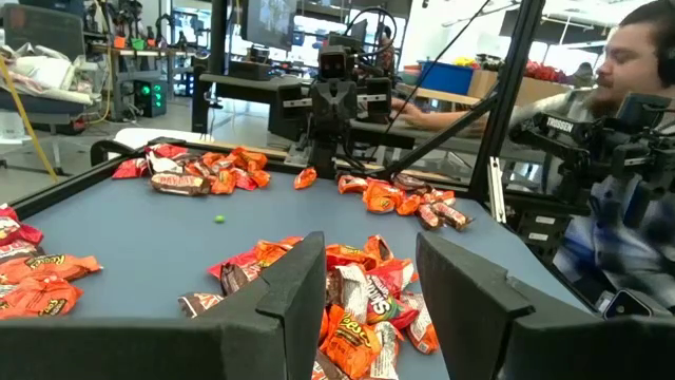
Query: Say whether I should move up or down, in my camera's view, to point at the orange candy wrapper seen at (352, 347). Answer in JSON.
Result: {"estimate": "down"}
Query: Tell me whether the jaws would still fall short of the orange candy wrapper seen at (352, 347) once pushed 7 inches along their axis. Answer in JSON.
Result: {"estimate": false}
